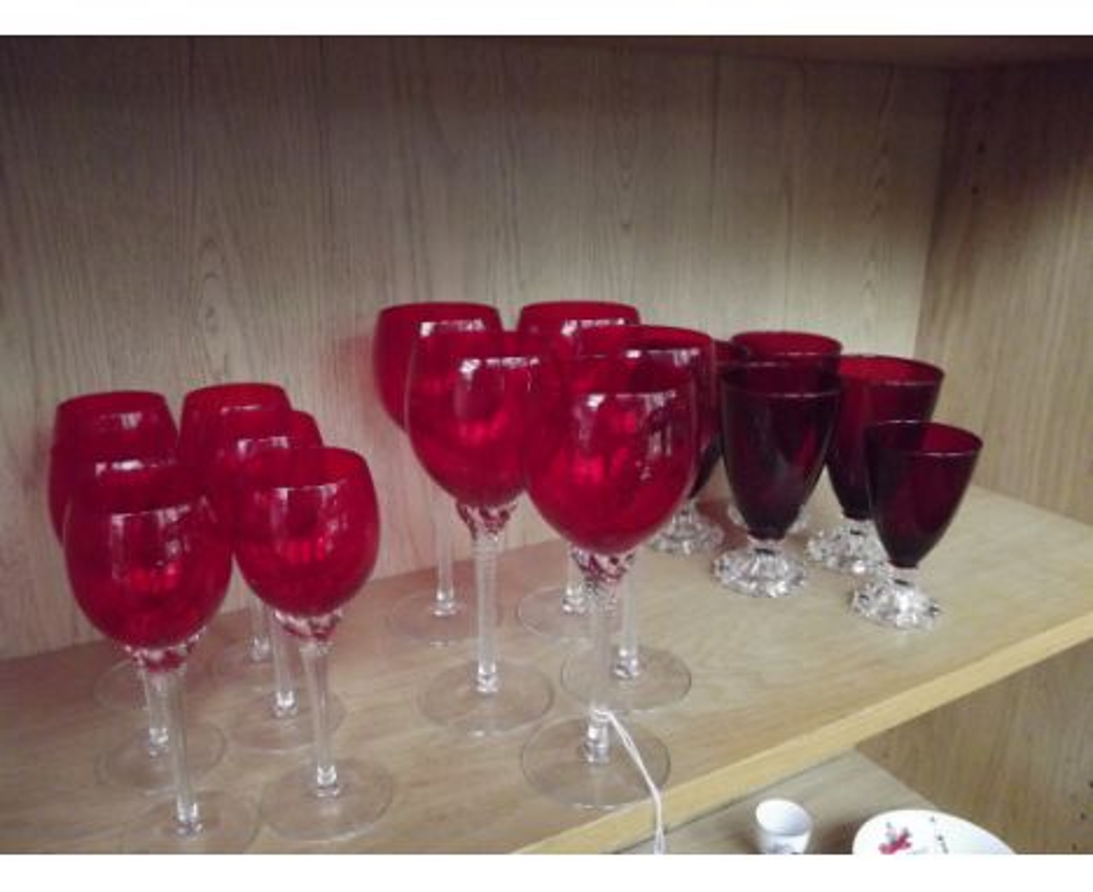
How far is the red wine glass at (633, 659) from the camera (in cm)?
65.2
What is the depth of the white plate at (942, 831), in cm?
93.3
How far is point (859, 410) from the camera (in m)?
0.775
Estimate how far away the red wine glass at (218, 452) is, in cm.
61.0
